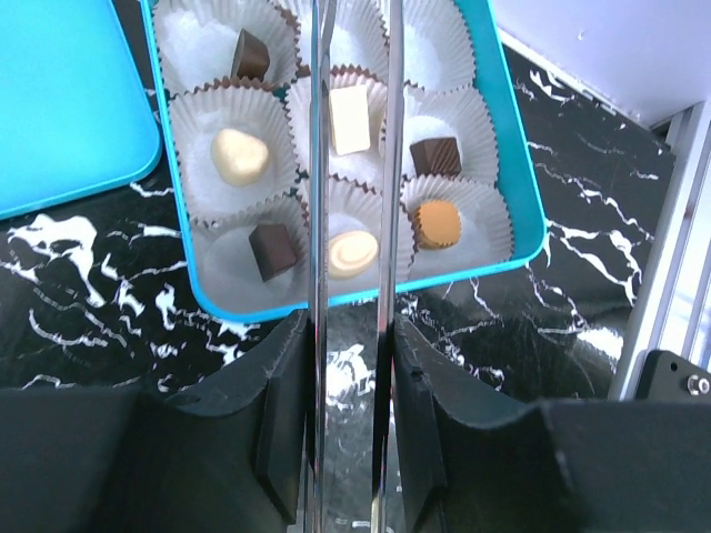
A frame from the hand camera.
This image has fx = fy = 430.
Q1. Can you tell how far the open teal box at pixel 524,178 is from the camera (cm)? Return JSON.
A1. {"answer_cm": 24.2}

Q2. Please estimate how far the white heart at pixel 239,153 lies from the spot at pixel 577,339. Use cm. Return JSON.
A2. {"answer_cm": 25.1}

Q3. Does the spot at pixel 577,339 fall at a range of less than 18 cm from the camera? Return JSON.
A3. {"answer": false}

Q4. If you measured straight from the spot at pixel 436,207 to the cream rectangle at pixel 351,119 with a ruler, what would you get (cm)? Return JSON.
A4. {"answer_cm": 7.1}

